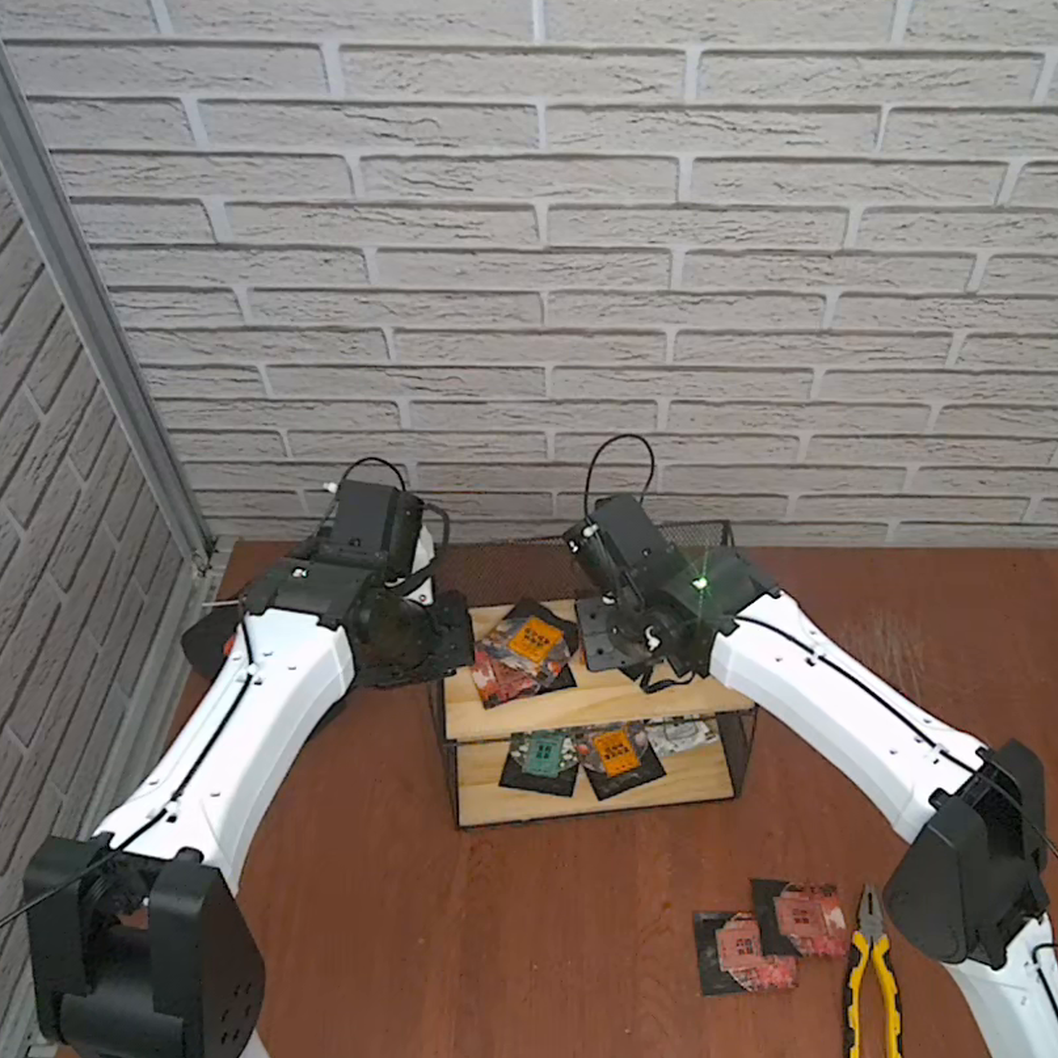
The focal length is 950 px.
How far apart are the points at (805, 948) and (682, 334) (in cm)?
64.9
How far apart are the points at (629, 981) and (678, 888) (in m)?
0.11
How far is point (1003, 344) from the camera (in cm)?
104.5
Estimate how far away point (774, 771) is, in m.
1.03
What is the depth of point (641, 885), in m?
0.94
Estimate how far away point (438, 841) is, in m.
0.97
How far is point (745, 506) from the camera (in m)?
1.22
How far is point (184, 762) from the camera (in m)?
0.50
